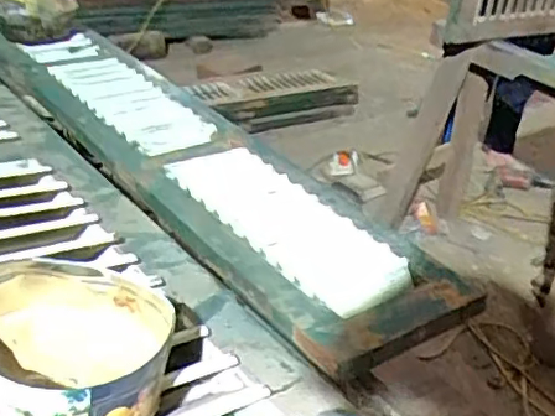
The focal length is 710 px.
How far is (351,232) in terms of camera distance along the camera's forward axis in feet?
3.56

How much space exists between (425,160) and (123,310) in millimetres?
1956

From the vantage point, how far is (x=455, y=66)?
6.856 ft

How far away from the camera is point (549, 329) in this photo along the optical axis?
195.8 centimetres

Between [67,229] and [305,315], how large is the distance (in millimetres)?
346

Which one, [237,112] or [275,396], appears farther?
[237,112]

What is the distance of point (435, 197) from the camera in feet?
8.38

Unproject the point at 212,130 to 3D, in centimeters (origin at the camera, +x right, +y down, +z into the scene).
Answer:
(-12.0, -14.2, 130.4)

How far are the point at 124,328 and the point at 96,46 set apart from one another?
3.966ft

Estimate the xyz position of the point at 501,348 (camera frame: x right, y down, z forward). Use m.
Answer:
(0.596, 0.376, 1.923)

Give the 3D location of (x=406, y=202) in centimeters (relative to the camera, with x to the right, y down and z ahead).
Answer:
(43.1, -1.8, 240.4)

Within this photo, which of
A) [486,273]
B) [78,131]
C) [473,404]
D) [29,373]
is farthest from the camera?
[486,273]

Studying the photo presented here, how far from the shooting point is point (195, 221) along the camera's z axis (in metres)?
1.05

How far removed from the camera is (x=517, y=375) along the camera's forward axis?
187.2 cm

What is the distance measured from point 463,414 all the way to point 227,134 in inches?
37.48

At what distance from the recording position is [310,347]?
0.86 meters

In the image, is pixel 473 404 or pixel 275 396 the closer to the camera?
pixel 275 396

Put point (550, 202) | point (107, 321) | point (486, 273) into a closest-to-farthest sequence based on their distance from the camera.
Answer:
1. point (107, 321)
2. point (486, 273)
3. point (550, 202)

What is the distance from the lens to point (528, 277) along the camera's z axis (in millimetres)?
2262

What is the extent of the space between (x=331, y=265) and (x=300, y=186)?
0.729ft

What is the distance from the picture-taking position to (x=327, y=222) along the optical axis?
1.11 meters

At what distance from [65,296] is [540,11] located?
2004 mm

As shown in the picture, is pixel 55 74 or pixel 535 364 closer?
pixel 55 74
